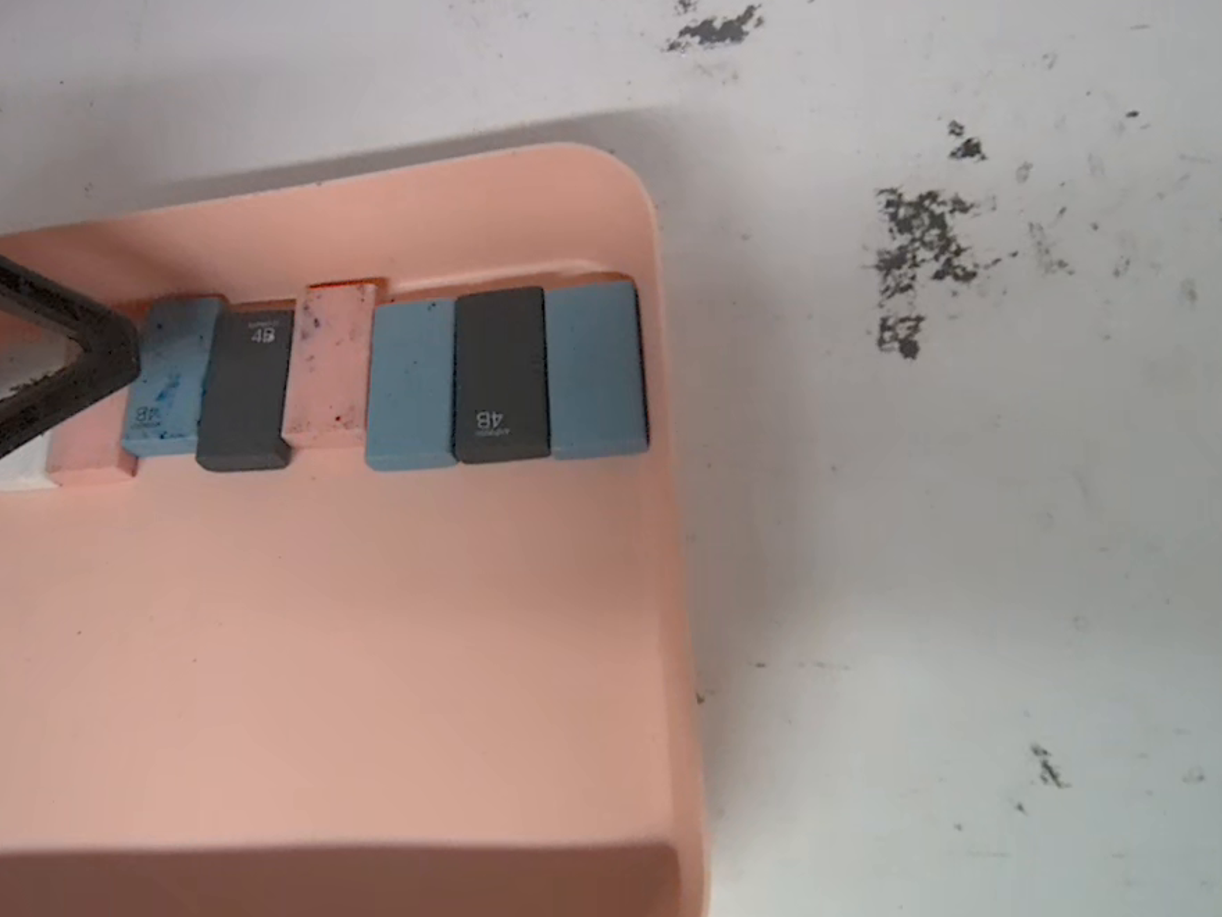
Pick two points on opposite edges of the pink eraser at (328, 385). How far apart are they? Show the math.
Actual size ~ 4.6 cm
Endpoints: (320, 446), (342, 284)
Apparent size = sqrt((342 - 320)**2 + (446 - 284)**2) = 163 px
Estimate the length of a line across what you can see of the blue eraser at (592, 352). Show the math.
Actual size ~ 4.5 cm
Endpoints: (587, 284), (601, 455)
Apparent size = sqrt((601 - 587)**2 + (455 - 284)**2) = 172 px
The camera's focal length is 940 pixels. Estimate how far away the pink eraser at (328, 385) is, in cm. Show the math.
Distance from the camera = focal length * actual size / apparent size = 940 * 4.6 / 163 = 26.5 cm
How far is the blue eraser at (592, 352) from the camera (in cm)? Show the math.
Distance from the camera = focal length * actual size / apparent size = 940 * 4.5 / 172 = 24.6 cm
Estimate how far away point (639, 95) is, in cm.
28.5
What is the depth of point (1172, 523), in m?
0.219
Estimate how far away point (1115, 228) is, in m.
0.242
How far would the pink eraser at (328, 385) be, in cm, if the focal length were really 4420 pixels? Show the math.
Distance from the camera = focal length * actual size / apparent size = 4420 * 4.6 / 163 = 124.7 cm
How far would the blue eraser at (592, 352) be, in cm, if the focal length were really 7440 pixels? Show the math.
Distance from the camera = focal length * actual size / apparent size = 7440 * 4.5 / 172 = 194.7 cm
